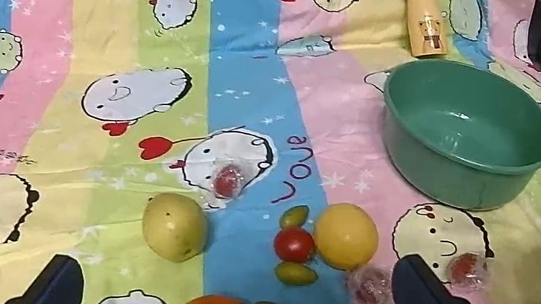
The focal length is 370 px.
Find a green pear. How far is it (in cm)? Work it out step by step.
Location: (175, 227)
Opposite edges: (175, 193), (175, 262)
Apparent size = 262 - 193 = 69 px
True size ≈ 5.8 cm
Depth = focal length * true size / apparent size = 370 * 5.8 / 69 = 31.1 cm
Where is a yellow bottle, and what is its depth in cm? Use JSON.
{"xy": [423, 20], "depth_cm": 55.2}
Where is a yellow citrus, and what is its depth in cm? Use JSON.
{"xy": [345, 236], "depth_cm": 27.7}
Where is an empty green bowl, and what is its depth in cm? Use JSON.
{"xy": [470, 144], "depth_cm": 40.3}
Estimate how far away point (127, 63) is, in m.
0.60
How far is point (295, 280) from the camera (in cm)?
28.2
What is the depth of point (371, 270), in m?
0.27
